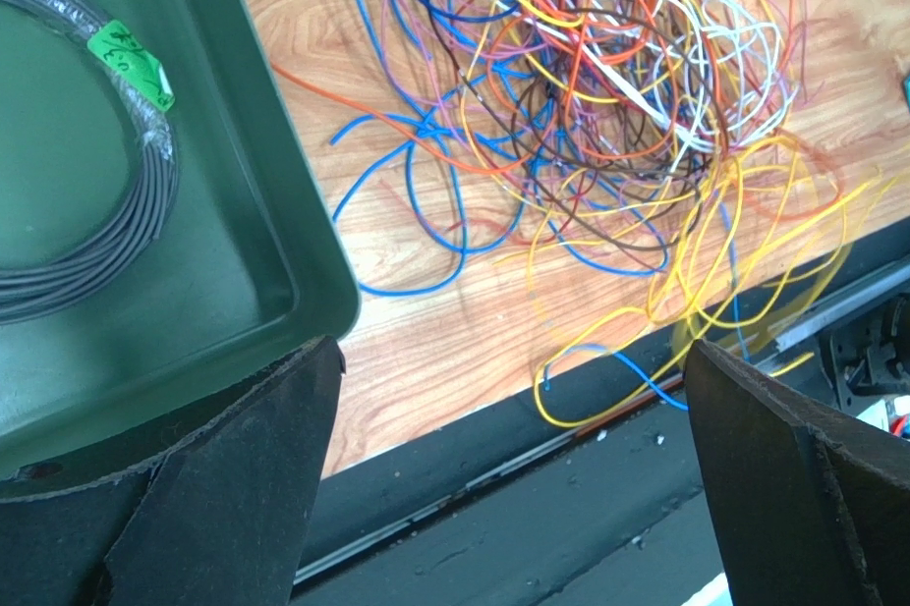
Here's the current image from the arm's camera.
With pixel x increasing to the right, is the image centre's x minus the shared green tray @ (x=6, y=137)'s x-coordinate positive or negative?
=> positive
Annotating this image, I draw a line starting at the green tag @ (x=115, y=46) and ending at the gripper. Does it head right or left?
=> right
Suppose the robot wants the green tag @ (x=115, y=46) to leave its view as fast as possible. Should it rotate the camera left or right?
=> right
